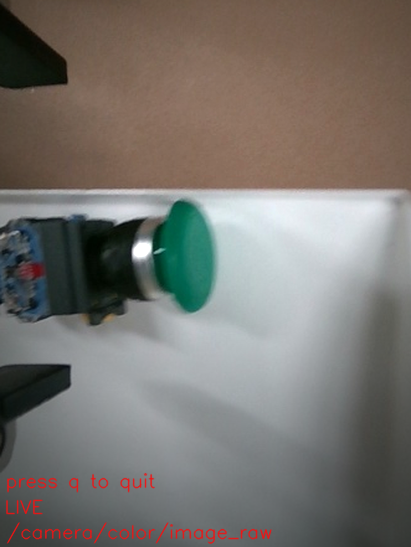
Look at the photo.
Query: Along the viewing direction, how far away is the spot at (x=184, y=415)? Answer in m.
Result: 0.276 m.
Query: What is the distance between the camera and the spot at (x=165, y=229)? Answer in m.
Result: 0.212 m.
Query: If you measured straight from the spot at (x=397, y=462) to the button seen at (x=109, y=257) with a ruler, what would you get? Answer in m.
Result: 0.175 m.
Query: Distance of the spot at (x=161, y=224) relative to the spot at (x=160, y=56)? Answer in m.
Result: 0.118 m.
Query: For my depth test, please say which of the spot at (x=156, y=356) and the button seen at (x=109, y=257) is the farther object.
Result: The spot at (x=156, y=356).
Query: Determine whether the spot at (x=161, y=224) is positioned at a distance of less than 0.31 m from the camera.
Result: Yep.
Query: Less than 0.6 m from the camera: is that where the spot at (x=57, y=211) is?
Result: Yep.
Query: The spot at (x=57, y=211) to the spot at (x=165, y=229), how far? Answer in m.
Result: 0.107 m.
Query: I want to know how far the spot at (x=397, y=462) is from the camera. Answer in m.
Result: 0.240 m.
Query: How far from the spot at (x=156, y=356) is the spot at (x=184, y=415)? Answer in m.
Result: 0.037 m.
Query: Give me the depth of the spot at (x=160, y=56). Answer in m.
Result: 0.273 m.
